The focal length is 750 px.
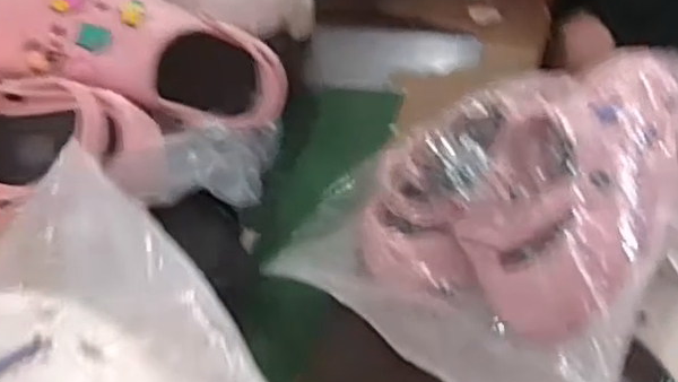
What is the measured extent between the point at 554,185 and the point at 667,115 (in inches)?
4.48

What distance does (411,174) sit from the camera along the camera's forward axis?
0.570 metres

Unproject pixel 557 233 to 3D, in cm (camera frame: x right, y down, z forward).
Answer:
(14.1, 2.7, 47.8)

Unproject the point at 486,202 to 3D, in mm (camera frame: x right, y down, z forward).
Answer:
(104, 8, 524)

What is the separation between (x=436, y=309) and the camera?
1.739ft

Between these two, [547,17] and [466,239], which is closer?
[466,239]

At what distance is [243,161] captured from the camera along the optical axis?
619 mm

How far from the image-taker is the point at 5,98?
23.29 inches

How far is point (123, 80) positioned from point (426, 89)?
396 mm

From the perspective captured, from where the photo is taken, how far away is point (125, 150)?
22.96 inches

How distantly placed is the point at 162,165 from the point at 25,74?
0.125 meters

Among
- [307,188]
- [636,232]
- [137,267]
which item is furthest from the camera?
[307,188]

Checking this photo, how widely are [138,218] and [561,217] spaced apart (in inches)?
10.89

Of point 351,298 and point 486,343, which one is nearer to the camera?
point 486,343

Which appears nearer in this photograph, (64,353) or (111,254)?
(64,353)

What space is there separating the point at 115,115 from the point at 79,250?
0.244 m

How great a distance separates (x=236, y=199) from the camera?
61.3 centimetres

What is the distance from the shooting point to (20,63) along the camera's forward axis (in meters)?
0.590

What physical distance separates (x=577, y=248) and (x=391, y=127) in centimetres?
37.7

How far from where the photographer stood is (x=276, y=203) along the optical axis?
2.408 feet

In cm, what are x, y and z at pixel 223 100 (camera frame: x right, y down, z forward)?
(-12.5, -9.8, 82.5)

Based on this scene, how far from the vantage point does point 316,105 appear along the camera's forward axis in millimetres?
833

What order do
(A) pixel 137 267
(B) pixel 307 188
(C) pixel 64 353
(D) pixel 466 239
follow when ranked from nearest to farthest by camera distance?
(C) pixel 64 353
(A) pixel 137 267
(D) pixel 466 239
(B) pixel 307 188
